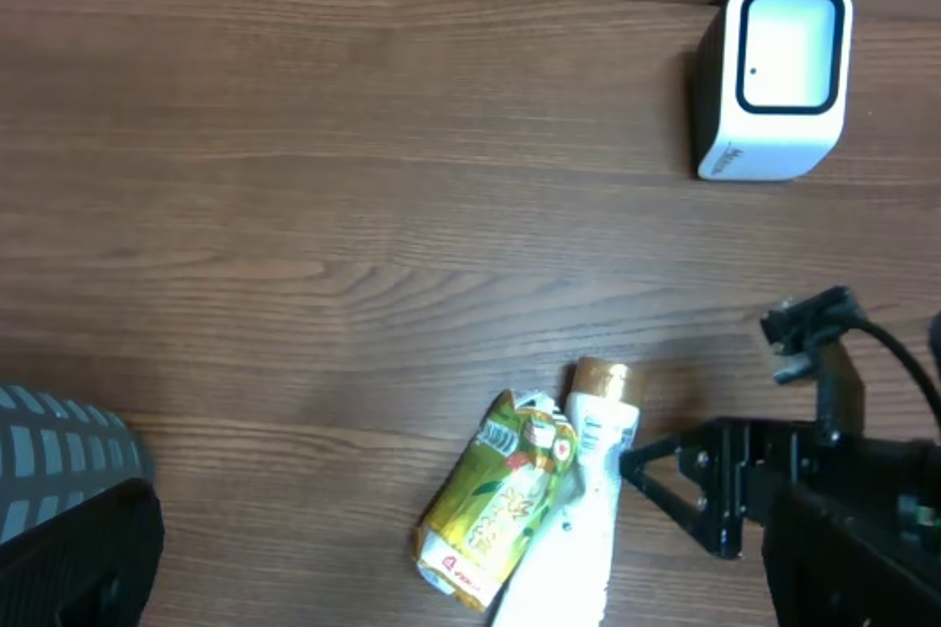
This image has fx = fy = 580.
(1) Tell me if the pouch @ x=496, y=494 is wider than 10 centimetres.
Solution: No
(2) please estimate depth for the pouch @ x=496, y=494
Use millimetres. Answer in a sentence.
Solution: The pouch @ x=496, y=494 has a depth from the camera of 366 millimetres.
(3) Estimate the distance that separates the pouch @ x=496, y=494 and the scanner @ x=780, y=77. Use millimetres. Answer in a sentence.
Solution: Between the pouch @ x=496, y=494 and the scanner @ x=780, y=77, the distance is 346 millimetres.
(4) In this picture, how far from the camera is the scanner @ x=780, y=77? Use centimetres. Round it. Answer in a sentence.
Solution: The scanner @ x=780, y=77 sits 40 centimetres from the camera.
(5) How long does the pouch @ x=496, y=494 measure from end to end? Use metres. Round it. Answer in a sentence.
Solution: Based on the photo, the length of the pouch @ x=496, y=494 is estimated at 0.13 metres.
